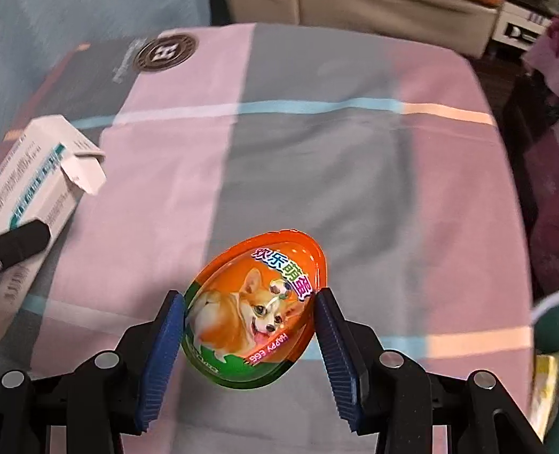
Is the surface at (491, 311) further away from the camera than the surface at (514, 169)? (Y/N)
N.
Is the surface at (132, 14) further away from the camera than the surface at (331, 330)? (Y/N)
Y.
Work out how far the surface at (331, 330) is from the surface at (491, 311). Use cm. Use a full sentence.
The actual distance between the surface at (331, 330) and the surface at (491, 311) is close to 17.4 centimeters.
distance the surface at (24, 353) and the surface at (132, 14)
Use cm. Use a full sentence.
The distance from the surface at (24, 353) to the surface at (132, 14) is 63.7 centimeters.
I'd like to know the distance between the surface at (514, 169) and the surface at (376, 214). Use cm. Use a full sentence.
The distance of the surface at (514, 169) from the surface at (376, 214) is about 76.5 centimeters.
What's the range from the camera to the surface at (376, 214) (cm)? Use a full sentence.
The surface at (376, 214) appears at a camera distance of 23.4 centimeters.
